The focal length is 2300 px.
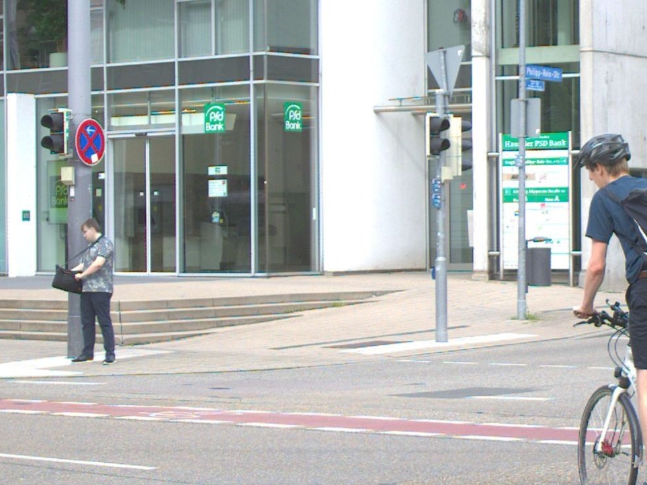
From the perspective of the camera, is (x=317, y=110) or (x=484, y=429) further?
(x=317, y=110)

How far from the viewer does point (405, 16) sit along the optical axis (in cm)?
4369

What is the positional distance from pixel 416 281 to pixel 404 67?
205 inches

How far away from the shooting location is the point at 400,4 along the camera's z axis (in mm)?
43575

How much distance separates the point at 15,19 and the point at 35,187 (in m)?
3.54

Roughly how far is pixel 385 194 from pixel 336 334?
10.6 m

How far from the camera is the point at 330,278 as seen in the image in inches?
1636

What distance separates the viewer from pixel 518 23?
136ft

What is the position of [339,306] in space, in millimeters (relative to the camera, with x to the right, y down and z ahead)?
(249, 993, 35948)

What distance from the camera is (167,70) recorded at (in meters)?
43.3

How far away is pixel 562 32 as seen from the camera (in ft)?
140

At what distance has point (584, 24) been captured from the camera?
46.0 m

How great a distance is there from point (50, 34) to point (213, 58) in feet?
24.4

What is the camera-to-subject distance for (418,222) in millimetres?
44006

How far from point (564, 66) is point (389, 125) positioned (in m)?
4.07

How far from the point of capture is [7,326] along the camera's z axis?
33.7 meters

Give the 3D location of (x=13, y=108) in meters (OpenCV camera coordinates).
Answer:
(-6.20, -2.66, 46.07)

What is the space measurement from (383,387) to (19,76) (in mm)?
23051

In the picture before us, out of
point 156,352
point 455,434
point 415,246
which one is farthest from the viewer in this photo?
point 415,246

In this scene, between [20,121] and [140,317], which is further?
[20,121]

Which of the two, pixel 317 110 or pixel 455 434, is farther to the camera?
pixel 317 110

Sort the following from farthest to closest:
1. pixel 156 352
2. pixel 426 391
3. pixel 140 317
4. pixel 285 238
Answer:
pixel 285 238 → pixel 140 317 → pixel 156 352 → pixel 426 391

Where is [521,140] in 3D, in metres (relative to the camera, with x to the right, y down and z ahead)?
(3.49, -1.79, 40.66)
